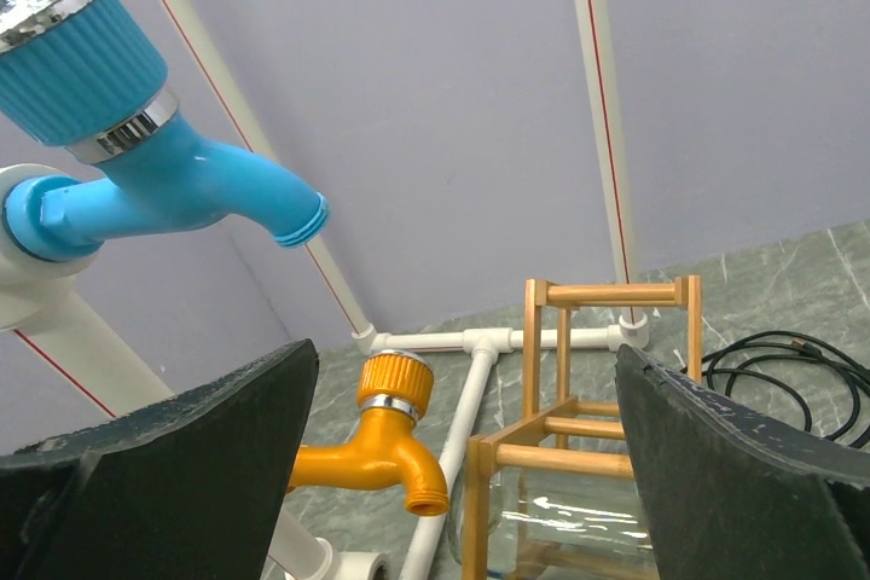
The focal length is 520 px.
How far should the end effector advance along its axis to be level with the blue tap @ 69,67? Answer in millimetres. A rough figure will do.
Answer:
29 mm.
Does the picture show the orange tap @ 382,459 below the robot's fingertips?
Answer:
Yes.
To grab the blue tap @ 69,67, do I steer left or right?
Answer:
Left.
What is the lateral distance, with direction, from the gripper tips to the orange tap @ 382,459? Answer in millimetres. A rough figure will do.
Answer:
Left 43 mm.
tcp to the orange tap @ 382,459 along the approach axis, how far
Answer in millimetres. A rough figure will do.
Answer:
13 mm.
